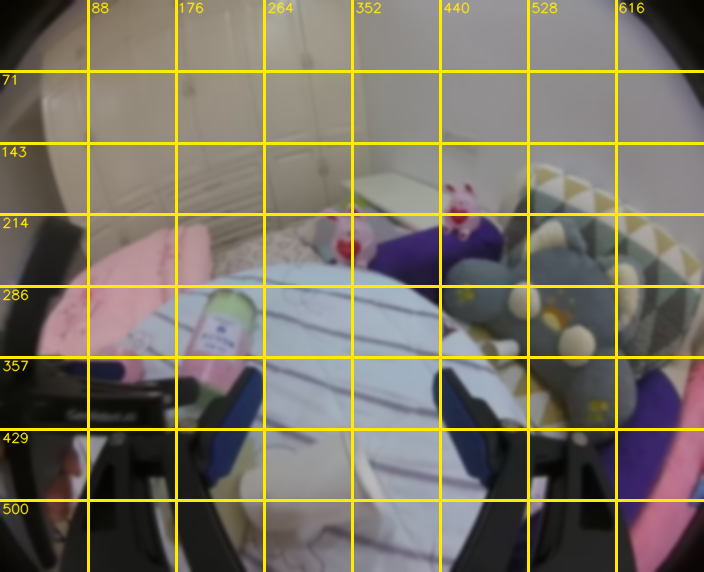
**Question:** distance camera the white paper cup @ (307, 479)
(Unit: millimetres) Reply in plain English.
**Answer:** Measured from the camera, the white paper cup @ (307, 479) is 143mm away.

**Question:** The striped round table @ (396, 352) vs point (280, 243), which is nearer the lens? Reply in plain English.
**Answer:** Between the striped round table @ (396, 352) and point (280, 243), the one that comes first in depth is the striped round table @ (396, 352).

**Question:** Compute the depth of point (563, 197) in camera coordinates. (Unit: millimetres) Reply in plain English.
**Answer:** Seen from the camera, point (563, 197) lies at a depth of 561mm.

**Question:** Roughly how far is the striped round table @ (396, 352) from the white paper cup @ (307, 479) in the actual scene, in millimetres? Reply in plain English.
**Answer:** A straight line from the striped round table @ (396, 352) to the white paper cup @ (307, 479) would be 172mm long.

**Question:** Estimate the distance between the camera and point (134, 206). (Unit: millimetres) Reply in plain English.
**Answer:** The depth at point (134, 206) is 1379mm.

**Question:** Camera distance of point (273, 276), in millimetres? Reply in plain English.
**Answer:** The range from the camera to point (273, 276) is 422mm.

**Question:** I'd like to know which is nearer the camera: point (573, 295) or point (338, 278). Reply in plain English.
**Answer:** The nearer to the camera, of point (573, 295) and point (338, 278), is point (338, 278).

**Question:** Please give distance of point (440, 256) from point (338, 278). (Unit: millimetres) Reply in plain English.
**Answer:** The vector from point (440, 256) to point (338, 278) has a length of 422mm.

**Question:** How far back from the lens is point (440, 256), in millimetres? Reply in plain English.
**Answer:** Point (440, 256) appears at a camera distance of 708mm.

